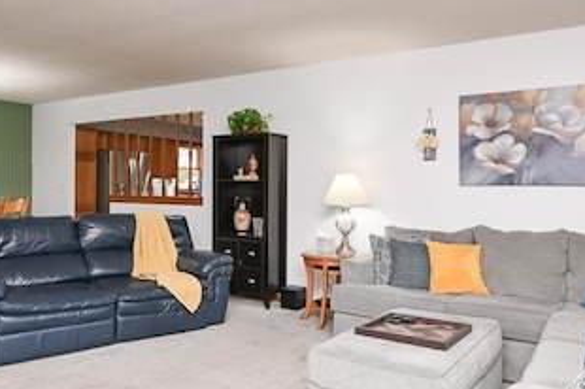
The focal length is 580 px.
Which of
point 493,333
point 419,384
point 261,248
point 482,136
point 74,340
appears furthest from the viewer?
point 261,248

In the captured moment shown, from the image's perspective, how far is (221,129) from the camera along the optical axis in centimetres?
632

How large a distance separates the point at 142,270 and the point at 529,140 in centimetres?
327

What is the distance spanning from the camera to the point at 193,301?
4.47 meters

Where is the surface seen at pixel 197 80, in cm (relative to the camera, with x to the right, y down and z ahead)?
(-109, -129, 642)

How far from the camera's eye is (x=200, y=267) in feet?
15.3

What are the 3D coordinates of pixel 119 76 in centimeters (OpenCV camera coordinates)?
(-189, -128, 614)

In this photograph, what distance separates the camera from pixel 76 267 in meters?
4.55

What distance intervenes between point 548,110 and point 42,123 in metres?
6.60

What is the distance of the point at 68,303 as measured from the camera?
153 inches

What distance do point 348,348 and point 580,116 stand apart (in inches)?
114

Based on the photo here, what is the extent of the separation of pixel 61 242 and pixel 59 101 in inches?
153

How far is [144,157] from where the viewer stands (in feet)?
23.9

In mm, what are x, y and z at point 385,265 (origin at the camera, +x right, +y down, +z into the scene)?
(695, 534, 4411)

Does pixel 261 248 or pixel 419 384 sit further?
pixel 261 248

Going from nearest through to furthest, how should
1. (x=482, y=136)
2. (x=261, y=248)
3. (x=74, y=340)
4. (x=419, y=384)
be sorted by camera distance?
(x=419, y=384) → (x=74, y=340) → (x=482, y=136) → (x=261, y=248)

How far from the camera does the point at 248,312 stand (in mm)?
5293

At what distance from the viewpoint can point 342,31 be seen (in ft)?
14.7

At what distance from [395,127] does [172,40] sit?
209 centimetres

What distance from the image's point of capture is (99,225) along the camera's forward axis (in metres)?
4.85

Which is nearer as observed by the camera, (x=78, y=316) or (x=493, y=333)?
(x=493, y=333)

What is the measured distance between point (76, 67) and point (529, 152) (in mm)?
4256

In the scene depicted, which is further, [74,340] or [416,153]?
[416,153]
